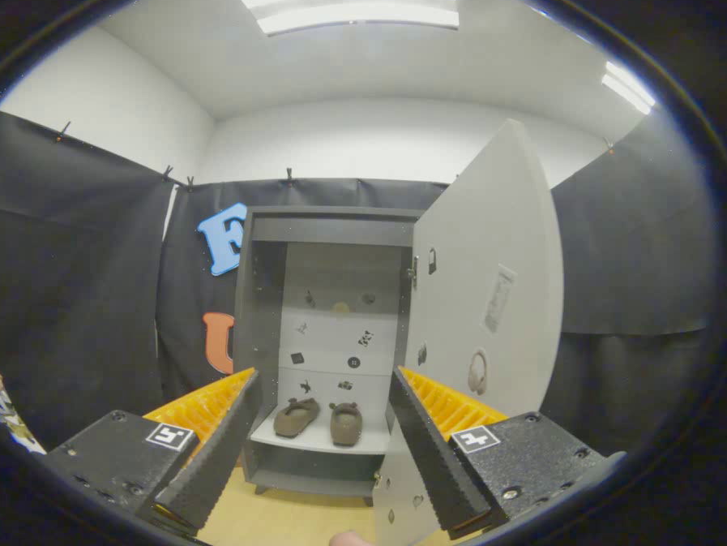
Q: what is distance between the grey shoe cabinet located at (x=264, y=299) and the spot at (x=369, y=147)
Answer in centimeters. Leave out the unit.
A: 110.5
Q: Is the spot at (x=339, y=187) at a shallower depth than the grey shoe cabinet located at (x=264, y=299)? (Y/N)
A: N
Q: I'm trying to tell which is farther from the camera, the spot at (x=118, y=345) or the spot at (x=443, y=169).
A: spot at (x=443, y=169)
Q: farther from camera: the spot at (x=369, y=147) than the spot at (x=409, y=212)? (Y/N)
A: Y
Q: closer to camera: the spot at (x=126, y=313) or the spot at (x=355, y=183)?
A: spot at (x=126, y=313)
